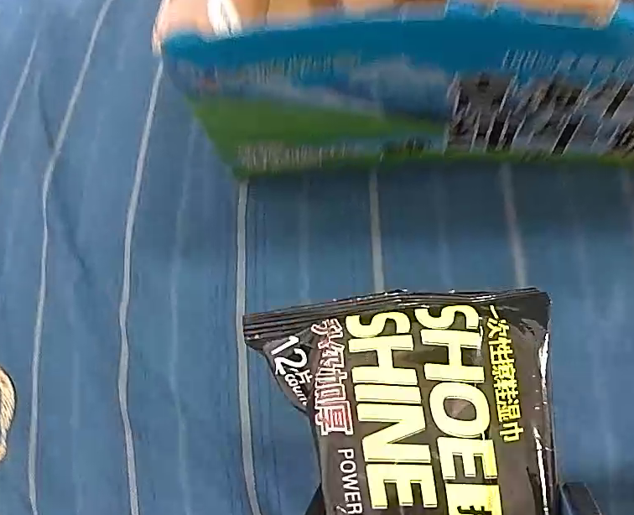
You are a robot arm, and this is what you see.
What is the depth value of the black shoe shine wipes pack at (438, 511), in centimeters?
8.9 centimeters or so.
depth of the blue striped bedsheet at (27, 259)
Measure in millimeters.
About 300 millimeters.
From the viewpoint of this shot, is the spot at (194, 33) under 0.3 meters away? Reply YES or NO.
YES
